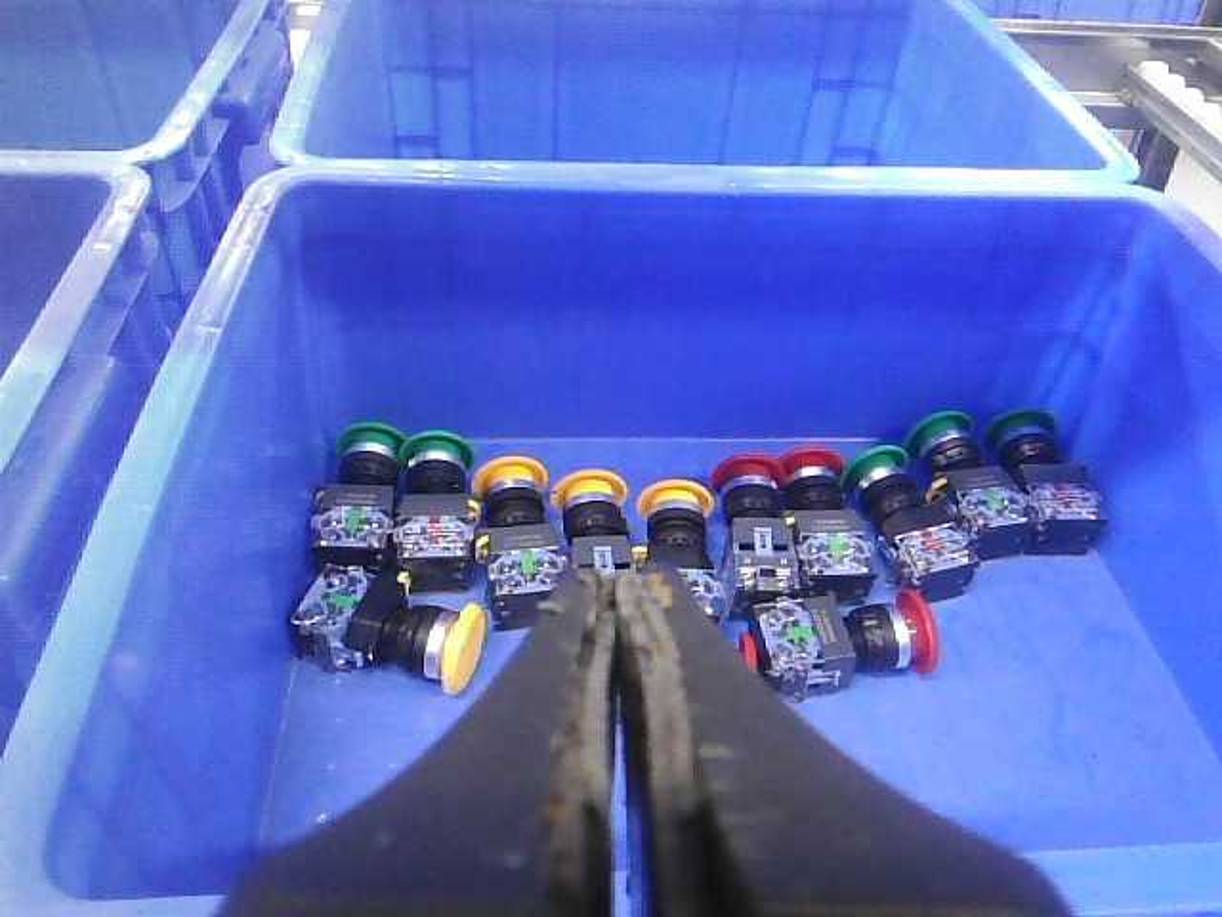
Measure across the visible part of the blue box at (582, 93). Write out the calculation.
Actual size ~ 42.7 cm
Edge pixels: (289, 93), (1066, 93)
Size in pixels = 1066 - 289 = 777 px
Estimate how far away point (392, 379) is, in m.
0.482
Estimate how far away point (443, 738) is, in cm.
7.5
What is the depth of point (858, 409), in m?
0.523
